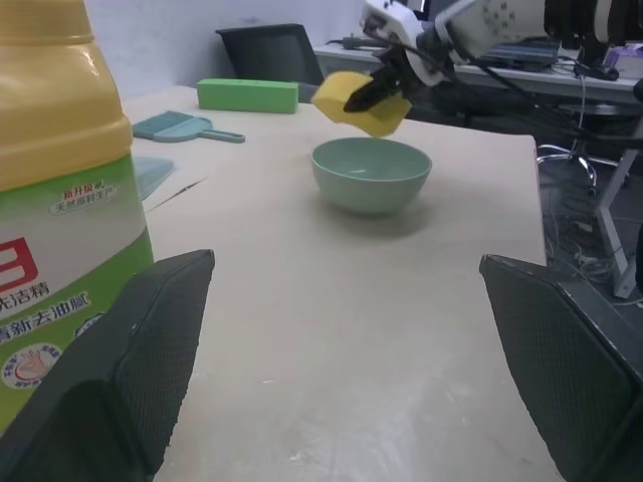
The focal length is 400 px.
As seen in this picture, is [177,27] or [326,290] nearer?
[326,290]

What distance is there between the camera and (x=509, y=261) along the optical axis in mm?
92

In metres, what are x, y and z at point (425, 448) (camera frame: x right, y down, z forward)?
(0.057, 0.113, 0.214)

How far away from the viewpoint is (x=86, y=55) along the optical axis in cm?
13.9

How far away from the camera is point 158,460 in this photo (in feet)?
0.23

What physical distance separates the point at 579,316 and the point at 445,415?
0.622ft

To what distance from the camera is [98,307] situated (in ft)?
0.55

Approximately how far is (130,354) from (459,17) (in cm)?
44.3

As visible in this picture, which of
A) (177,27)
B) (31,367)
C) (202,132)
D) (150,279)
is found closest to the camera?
(150,279)

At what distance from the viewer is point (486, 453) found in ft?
0.70

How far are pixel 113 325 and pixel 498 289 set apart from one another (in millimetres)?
81

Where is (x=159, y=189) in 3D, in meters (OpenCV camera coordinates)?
(-0.186, -0.061, 0.454)

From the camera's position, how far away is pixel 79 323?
16.5 cm

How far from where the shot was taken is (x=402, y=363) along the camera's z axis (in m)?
0.26

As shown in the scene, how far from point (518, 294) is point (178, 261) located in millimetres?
73

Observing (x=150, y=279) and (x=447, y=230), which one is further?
(x=447, y=230)

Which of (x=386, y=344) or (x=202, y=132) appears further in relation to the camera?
(x=202, y=132)

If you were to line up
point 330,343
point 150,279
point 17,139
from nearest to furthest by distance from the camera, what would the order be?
point 150,279, point 17,139, point 330,343

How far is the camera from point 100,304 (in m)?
0.17

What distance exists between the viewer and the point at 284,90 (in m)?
0.74

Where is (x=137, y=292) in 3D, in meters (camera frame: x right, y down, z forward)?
(-0.033, 0.009, 0.072)

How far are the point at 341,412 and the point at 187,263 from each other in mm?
178
